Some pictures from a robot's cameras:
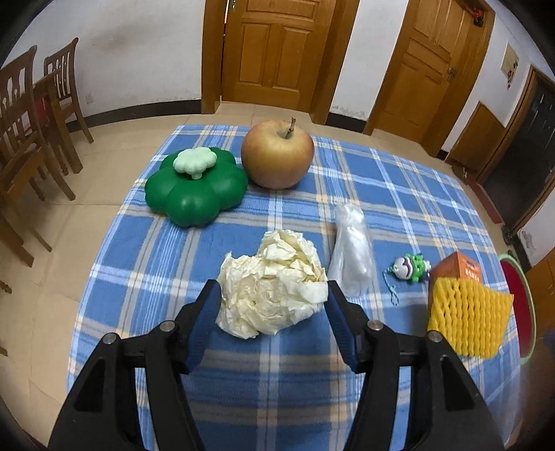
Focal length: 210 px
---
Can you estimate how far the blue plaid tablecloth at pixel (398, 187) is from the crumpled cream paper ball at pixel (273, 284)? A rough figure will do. 24 cm
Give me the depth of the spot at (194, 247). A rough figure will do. 16 cm
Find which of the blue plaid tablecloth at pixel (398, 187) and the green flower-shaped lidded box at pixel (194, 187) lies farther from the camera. the blue plaid tablecloth
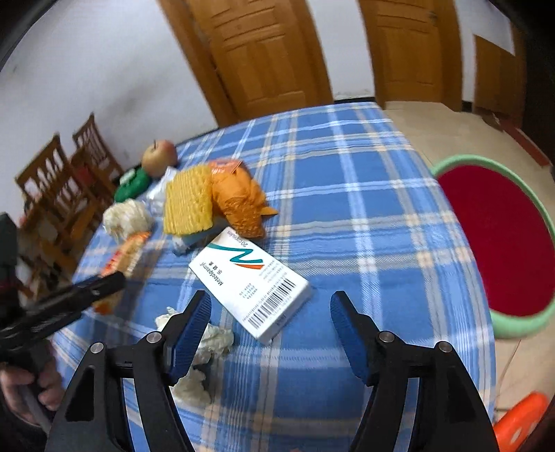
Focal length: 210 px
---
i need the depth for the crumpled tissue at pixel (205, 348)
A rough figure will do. 12 cm
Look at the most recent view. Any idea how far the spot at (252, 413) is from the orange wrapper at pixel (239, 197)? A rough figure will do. 15 cm
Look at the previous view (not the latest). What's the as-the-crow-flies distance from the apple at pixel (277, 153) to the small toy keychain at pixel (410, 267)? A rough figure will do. 15 cm
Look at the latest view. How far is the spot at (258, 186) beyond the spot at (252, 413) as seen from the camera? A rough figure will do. 9 cm
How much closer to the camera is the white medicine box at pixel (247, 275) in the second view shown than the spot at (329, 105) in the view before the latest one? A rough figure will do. 127 cm
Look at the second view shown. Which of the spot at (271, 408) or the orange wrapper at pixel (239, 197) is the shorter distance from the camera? the spot at (271, 408)
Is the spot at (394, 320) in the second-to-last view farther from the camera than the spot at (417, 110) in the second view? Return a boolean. false
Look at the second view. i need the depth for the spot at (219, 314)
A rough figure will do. 15 cm
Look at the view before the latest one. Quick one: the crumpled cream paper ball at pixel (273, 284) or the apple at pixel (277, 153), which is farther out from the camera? the apple
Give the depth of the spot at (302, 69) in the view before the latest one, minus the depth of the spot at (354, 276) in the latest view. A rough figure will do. 120 cm
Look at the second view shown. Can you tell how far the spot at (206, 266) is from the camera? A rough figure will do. 16 cm
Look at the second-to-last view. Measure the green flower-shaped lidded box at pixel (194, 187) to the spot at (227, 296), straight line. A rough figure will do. 10 cm
